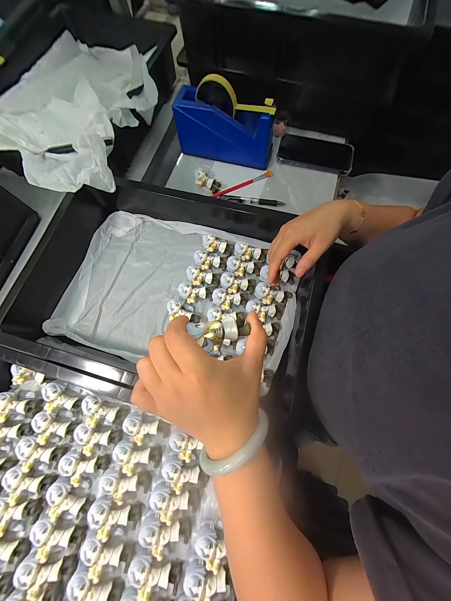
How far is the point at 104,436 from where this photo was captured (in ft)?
0.938

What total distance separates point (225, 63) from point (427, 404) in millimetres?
643

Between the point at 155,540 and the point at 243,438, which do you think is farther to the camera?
the point at 155,540

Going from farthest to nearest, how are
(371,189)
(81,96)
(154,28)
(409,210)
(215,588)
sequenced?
(371,189)
(154,28)
(81,96)
(409,210)
(215,588)

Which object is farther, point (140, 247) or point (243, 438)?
point (140, 247)

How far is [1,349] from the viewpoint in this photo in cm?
28.0

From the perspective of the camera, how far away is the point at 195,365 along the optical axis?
0.145 metres

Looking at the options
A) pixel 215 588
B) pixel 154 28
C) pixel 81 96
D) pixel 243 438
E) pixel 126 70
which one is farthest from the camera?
pixel 126 70

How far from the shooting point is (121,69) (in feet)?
1.594

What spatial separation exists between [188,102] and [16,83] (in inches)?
15.53

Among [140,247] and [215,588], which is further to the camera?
[140,247]

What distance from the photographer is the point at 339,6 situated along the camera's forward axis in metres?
0.391

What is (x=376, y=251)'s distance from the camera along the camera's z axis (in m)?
0.249

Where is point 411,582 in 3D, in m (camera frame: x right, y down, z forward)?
(0.114, 0.174, 0.125)

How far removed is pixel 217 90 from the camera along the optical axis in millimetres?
363

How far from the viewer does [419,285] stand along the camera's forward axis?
18.4 centimetres

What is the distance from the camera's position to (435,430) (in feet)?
0.428

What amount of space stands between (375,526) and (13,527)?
1.423ft

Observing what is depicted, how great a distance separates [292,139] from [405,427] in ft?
1.883

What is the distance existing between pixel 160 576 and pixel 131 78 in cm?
90.4

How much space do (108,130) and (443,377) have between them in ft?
1.818

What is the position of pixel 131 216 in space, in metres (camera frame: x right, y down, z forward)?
(-0.198, -0.176, 0.425)

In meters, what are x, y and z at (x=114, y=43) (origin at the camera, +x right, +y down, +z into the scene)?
(-0.278, -0.642, 0.509)
